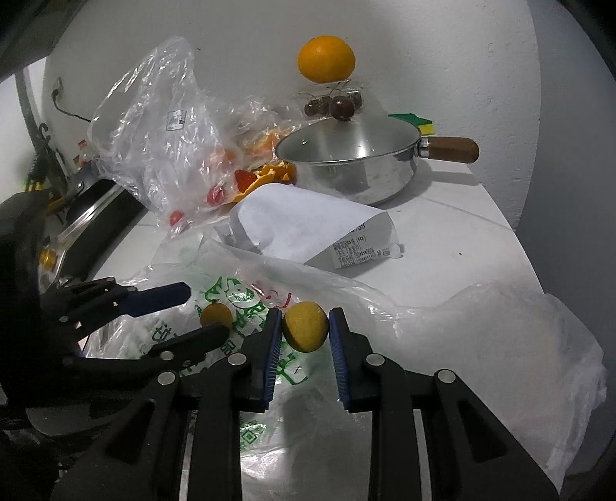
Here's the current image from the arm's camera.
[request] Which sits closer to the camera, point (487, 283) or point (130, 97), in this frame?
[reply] point (487, 283)
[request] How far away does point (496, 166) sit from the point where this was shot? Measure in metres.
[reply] about 0.425 m
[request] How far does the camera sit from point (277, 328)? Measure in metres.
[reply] about 0.104 m
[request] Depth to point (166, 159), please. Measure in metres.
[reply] about 0.275 m
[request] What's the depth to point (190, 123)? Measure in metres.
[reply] about 0.262 m
